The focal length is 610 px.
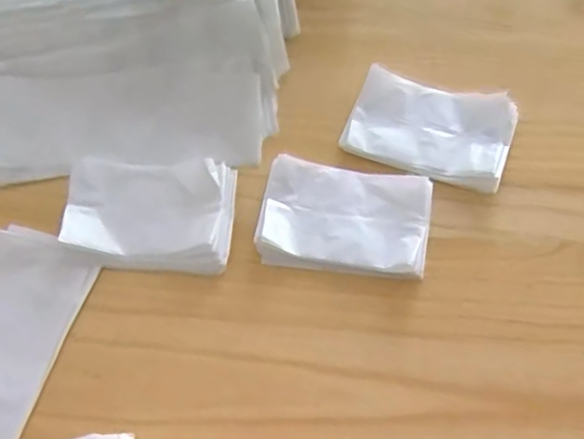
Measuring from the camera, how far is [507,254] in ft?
1.54

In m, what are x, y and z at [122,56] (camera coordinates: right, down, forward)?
(-0.143, -0.138, 0.516)

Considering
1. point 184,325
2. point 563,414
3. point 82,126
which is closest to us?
point 563,414

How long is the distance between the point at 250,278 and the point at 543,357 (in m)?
0.22

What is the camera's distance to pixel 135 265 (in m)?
0.48

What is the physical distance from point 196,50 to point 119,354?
254 mm

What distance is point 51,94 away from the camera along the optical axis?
512mm

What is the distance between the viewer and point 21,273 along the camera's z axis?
47.3cm

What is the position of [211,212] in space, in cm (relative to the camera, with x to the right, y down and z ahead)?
(-6.3, -0.5, 48.0)

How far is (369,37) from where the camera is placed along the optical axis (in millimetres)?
563

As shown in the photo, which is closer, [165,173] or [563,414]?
[563,414]

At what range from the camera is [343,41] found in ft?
1.84

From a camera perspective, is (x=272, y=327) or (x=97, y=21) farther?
(x=97, y=21)

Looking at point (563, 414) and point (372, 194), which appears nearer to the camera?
point (563, 414)

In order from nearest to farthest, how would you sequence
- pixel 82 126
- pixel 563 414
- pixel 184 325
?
pixel 563 414
pixel 184 325
pixel 82 126

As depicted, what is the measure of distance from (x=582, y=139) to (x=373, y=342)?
249mm

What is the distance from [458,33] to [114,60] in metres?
0.31

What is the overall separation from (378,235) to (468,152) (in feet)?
0.34

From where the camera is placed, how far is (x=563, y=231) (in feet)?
1.56

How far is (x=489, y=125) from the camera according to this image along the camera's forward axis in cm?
50.3

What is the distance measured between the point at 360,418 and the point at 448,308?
0.336ft

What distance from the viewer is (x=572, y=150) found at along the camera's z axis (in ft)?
1.66

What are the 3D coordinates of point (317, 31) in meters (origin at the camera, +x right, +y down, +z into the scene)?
(0.024, -0.173, 0.563)
